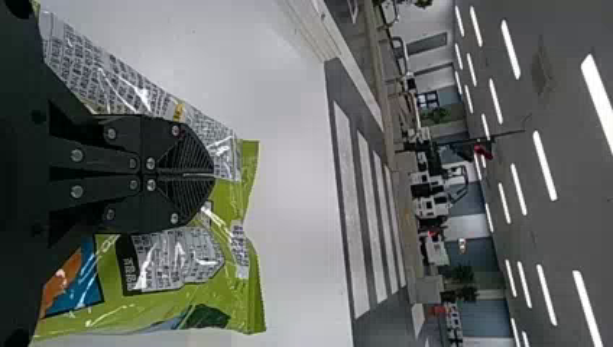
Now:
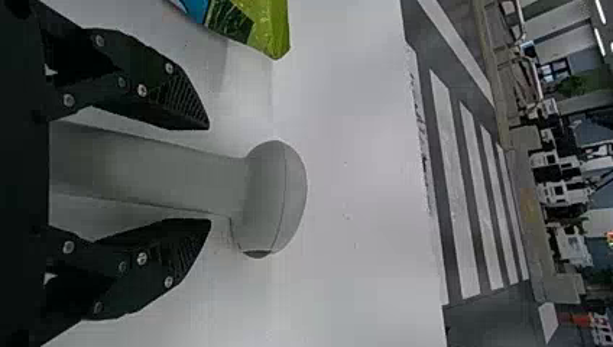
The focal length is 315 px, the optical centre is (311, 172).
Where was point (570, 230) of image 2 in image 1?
[435, 238]
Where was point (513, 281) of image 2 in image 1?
[394, 290]
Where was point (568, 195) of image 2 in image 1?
[435, 209]
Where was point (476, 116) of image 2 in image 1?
[370, 143]
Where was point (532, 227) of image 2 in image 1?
[409, 239]
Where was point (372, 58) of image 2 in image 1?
[311, 212]
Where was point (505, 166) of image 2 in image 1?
[390, 185]
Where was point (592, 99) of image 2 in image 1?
[452, 127]
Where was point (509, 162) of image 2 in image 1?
[394, 182]
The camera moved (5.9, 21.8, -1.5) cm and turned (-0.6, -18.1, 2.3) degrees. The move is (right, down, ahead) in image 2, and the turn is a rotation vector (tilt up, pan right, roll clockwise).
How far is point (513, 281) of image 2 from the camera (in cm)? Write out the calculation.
Same point in image 1: (394, 290)
Lens distortion: small
Without the rotation = (394, 290) rotated by (0.6, 18.1, -2.3) degrees = (520, 298)
Shift in y = 298 − 281 = 17 px
Pixels from centre = 298 − 172 = 126 px
Depth = (focal length × move down − pixels from centre × move ahead) ÷ shift = (315 × 21.8 − 126 × (-1.5)) ÷ 17 = (6867 − (-189)) ÷ 17 = 7056 ÷ 17 = 415.1 cm
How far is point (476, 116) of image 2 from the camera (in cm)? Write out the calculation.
Same point in image 1: (370, 143)
Lens distortion: small
Without the rotation = (370, 143) rotated by (0.6, 18.1, -2.3) degrees = (482, 131)
Shift in y = 131 − 116 = 15 px
Pixels from centre = 131 − 172 = -41 px
Depth = (focal length × move down − pixels from centre × move ahead) ÷ shift = (315 × 21.8 − (-41) × (-1.5)) ÷ 15 = (6867 − 61.5) ÷ 15 = 6805.5 ÷ 15 = 453.7 cm
